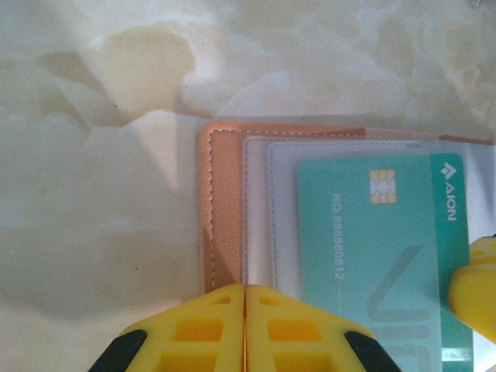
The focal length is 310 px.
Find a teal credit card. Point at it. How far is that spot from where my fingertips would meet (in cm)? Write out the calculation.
Where the fingertips would meet: at (245, 299), depth ≈ 9.4 cm
Teal credit card: at (384, 235), depth ≈ 9.3 cm
Forward = object depth − fingertip depth = 9.3 − 9.4 = -0.1 cm
Right of the fingertips ≈ 4.3 cm
Down from the fingertips ≈ -2.0 cm
Straight-line distance = √(forward² + right² + down²) = √((-0.1)² + 4.3² + (-2.0)²) = 4.7 cm
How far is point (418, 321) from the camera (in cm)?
9.4
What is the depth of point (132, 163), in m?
0.09
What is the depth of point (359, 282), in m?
0.09
